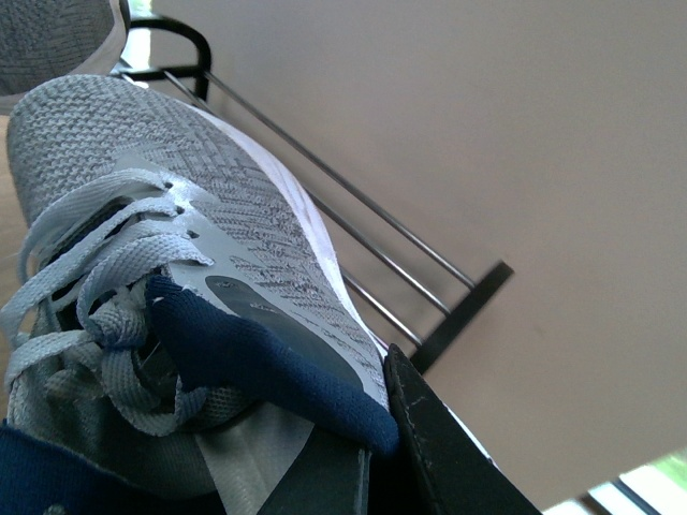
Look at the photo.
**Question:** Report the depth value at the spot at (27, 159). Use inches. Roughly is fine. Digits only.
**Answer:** 6

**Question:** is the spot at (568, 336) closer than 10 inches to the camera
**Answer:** No.

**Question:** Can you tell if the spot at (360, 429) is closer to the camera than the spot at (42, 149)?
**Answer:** Yes.

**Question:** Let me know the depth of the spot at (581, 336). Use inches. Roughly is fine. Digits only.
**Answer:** 17

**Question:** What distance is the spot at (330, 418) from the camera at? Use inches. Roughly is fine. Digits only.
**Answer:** 3

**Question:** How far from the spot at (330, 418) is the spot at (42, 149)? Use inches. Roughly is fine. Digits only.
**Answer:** 6

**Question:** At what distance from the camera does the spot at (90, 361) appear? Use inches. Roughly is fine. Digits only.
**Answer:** 4

